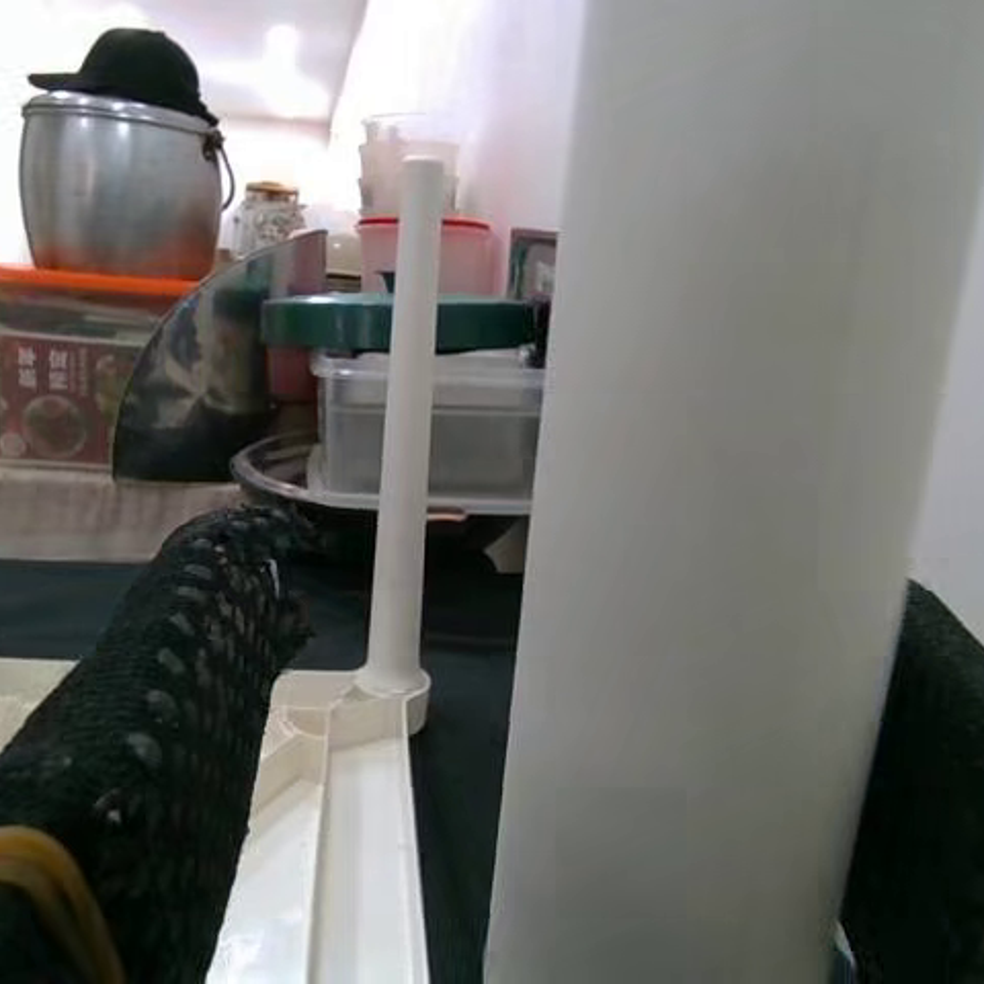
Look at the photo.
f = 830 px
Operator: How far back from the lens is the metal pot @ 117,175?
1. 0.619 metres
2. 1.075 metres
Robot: 2
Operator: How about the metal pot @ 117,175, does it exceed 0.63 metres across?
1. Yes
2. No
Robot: 2
